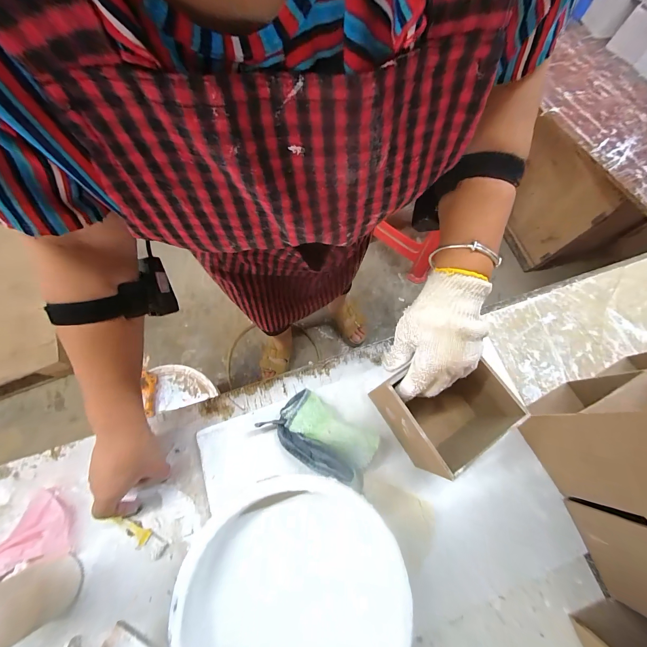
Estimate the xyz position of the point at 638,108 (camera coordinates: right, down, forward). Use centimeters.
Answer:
(102.2, -69.9, 93.0)

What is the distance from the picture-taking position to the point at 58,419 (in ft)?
3.395

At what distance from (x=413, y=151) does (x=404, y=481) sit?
373mm

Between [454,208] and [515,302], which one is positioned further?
[515,302]

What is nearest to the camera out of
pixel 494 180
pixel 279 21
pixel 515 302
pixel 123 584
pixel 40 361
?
pixel 279 21

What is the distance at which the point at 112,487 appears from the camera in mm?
303

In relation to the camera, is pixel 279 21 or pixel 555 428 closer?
pixel 279 21

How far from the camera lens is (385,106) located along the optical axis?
0.159 meters

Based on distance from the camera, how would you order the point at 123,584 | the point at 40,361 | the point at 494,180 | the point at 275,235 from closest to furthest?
the point at 275,235
the point at 494,180
the point at 123,584
the point at 40,361

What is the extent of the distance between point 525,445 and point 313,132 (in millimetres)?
462

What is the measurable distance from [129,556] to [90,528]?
0.060 meters

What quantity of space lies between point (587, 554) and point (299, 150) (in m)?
0.565

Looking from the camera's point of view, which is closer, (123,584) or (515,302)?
(123,584)

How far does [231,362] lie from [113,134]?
1038 mm

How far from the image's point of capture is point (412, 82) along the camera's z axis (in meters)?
0.156

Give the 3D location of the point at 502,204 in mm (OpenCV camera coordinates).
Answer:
(164, -110, 263)

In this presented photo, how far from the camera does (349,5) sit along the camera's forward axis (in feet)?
0.415

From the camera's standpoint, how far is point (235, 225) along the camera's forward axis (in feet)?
0.690

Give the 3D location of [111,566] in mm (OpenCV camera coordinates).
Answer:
(-260, 299, 352)

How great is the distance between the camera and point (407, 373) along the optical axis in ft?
0.988

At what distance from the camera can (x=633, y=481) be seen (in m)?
0.282

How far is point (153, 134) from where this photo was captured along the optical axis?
0.151 meters

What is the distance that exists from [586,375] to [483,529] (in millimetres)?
276
